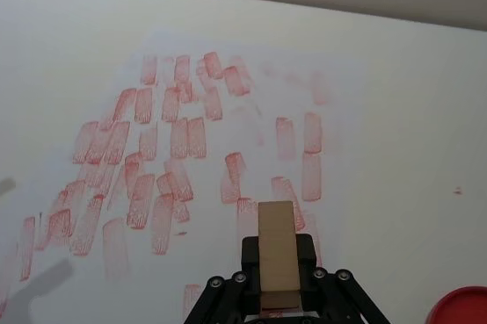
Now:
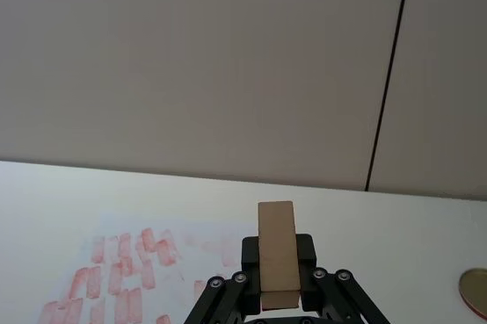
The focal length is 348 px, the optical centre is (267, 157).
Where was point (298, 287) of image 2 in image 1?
on the gripper
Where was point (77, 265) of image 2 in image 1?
[123, 85]
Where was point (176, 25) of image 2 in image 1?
out of view
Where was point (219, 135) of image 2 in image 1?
out of view
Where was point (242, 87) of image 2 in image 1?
out of view
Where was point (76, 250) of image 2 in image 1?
[121, 68]
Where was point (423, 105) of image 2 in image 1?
out of view
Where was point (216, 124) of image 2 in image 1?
out of view
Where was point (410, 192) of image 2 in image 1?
out of view
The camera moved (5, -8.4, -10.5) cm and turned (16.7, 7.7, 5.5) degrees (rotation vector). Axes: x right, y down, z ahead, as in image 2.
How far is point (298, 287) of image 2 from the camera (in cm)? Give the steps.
Same point in image 1: it moves with the camera, so can't triangulate
Depth by eye ≈ 15.0 cm
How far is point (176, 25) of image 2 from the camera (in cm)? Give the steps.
Same point in image 1: out of view, so can't triangulate
Depth by eye ≈ 41.5 cm
